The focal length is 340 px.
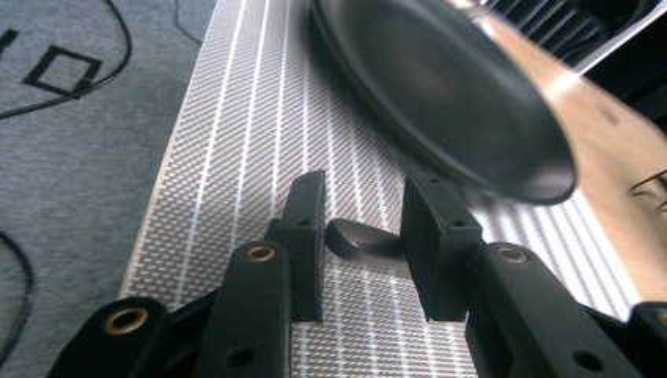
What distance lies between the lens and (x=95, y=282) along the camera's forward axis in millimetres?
649

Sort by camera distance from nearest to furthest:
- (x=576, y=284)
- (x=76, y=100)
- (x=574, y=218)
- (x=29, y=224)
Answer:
(x=576, y=284) < (x=574, y=218) < (x=29, y=224) < (x=76, y=100)

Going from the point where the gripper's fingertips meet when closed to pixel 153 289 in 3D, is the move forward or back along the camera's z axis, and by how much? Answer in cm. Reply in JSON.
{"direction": "back", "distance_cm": 2.2}

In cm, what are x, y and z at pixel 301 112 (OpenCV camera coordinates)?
(-1.5, -3.6, 16.0)

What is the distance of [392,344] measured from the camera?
12.0 cm

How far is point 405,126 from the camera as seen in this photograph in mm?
154

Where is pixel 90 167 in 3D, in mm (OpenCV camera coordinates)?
(-541, -48, 754)

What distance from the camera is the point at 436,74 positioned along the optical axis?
0.813ft

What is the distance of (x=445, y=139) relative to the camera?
0.666 ft

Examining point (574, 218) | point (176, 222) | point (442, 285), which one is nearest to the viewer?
point (442, 285)

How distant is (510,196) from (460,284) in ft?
0.343

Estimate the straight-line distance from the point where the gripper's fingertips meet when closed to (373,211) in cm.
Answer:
3.8

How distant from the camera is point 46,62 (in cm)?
83.1

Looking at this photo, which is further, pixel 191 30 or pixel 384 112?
pixel 191 30

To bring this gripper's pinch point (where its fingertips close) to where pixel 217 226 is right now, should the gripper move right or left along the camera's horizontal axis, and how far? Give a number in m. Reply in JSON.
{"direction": "left", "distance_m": 0.047}

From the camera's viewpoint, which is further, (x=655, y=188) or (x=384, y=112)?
(x=655, y=188)

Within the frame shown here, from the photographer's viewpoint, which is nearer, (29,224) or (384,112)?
(384,112)

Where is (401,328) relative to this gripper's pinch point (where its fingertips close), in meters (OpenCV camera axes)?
(0.016, 0.044, 0.012)

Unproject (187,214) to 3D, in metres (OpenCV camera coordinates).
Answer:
(-0.046, 0.008, 0.107)

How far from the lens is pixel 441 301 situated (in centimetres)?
7.8

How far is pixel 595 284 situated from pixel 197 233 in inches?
9.09

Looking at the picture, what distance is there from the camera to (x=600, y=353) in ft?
0.155

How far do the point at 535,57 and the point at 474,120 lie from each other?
0.285 meters

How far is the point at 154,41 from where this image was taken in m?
1.029

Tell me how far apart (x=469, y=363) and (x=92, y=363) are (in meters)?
0.129

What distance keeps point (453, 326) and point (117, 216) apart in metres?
0.783

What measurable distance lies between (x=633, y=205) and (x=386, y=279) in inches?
12.40
